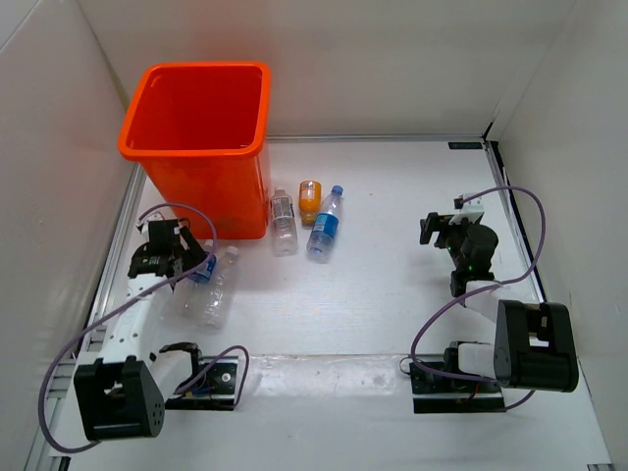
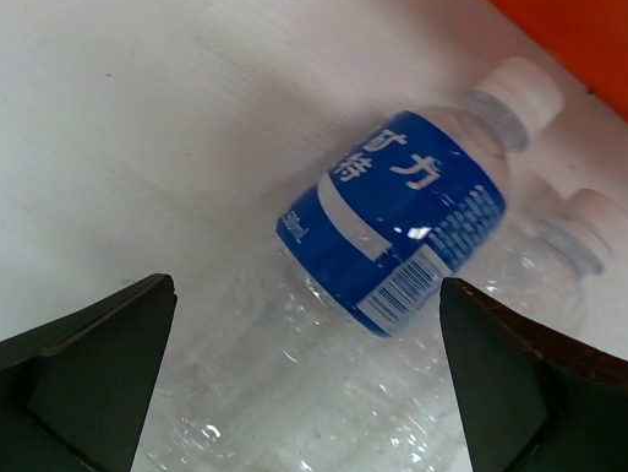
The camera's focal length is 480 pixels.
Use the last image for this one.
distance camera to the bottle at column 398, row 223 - 169 mm
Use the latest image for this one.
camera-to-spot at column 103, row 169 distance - 210 mm
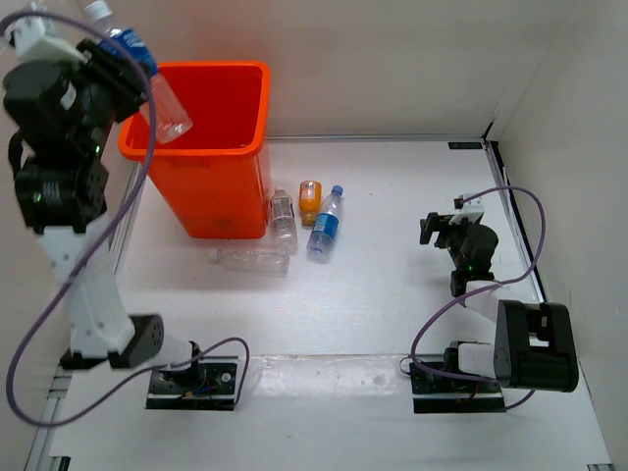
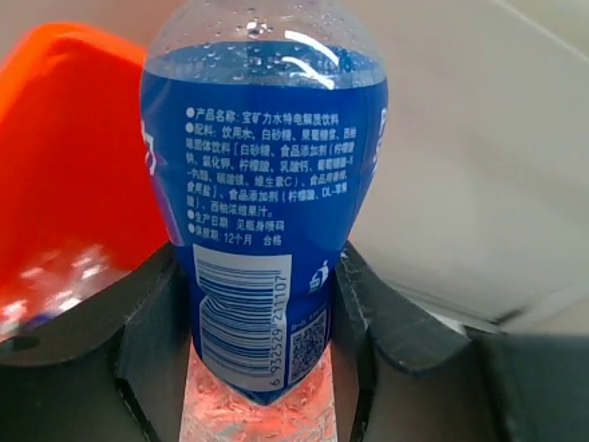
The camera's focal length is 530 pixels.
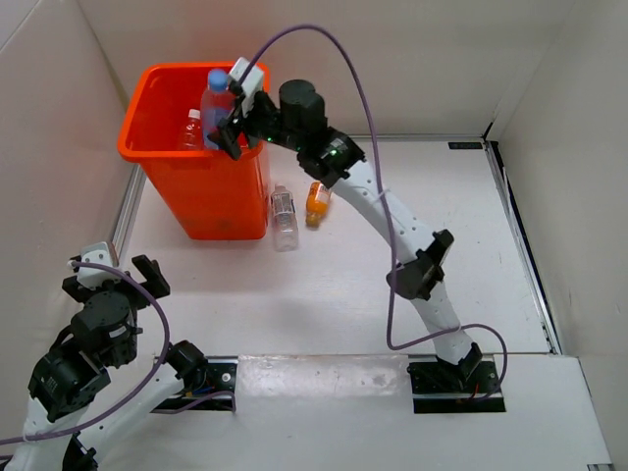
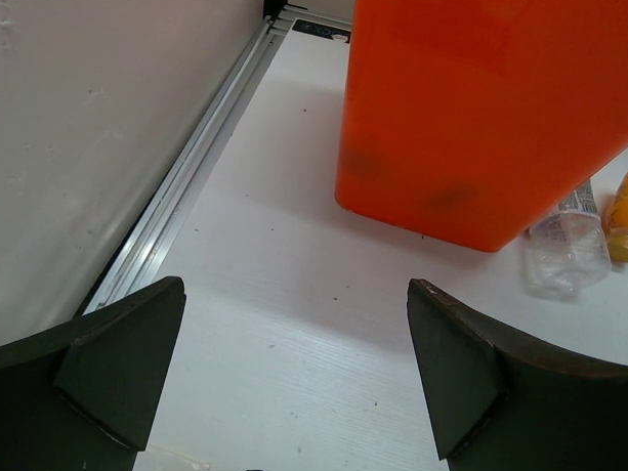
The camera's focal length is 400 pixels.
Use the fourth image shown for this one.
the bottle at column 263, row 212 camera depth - 106 mm
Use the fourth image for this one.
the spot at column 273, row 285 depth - 117 mm
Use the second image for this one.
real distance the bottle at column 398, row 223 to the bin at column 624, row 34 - 102 mm
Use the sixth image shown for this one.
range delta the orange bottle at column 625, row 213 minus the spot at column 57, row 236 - 88 mm
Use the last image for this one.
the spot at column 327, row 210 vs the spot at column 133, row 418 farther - the spot at column 327, row 210
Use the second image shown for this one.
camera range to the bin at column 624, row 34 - 163 mm
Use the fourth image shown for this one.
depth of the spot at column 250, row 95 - 95 mm
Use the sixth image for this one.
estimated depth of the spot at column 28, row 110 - 314 mm
